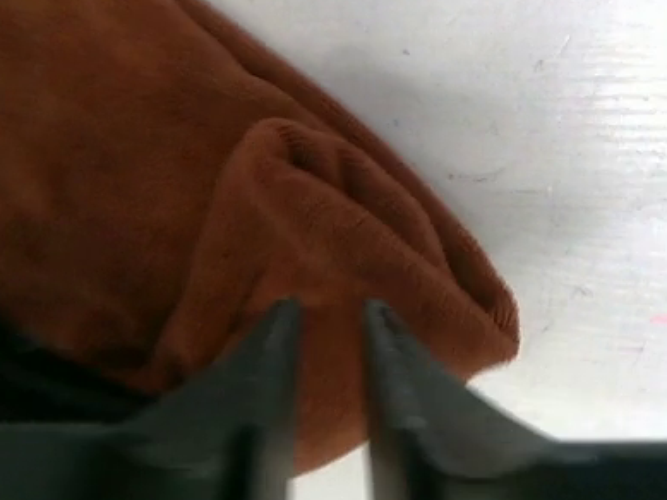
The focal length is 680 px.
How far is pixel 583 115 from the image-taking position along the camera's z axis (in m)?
0.18

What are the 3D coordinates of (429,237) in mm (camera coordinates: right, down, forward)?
(25, -3, 176)

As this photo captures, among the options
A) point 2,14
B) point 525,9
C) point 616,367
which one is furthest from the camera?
point 616,367

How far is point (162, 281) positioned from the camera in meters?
0.20

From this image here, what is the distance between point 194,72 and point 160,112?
0.02 m

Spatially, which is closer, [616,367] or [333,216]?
[333,216]

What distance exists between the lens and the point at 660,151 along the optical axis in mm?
176

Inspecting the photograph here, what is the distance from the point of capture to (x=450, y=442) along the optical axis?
0.239ft

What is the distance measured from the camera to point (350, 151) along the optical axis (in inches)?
6.67

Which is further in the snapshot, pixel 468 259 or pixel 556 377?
pixel 556 377

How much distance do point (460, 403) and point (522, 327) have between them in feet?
0.42

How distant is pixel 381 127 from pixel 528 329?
7.9 centimetres

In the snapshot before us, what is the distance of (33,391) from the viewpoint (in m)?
0.16

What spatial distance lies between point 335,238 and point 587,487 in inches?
5.39

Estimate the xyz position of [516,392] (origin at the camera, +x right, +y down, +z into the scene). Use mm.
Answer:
(61, 47, 224)

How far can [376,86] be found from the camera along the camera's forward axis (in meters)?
0.18

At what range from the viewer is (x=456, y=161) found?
0.19 metres

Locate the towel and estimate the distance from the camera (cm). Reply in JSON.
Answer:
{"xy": [115, 156], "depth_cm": 19.6}
